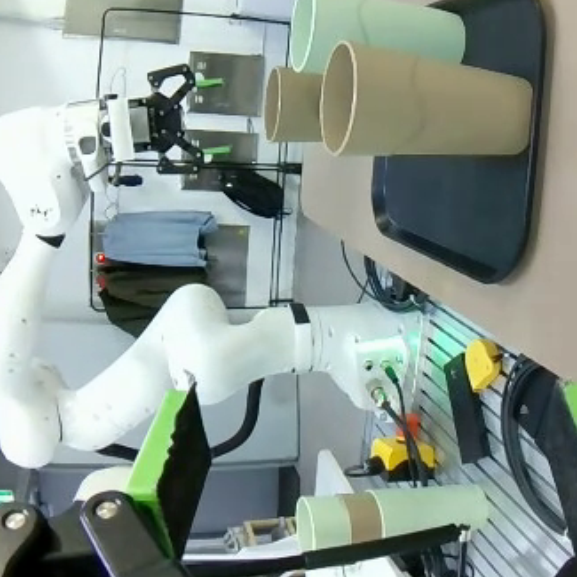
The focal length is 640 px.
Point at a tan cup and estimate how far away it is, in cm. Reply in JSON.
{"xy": [389, 102], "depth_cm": 44.0}
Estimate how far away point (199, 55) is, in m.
3.993
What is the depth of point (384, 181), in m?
0.794
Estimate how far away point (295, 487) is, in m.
4.539
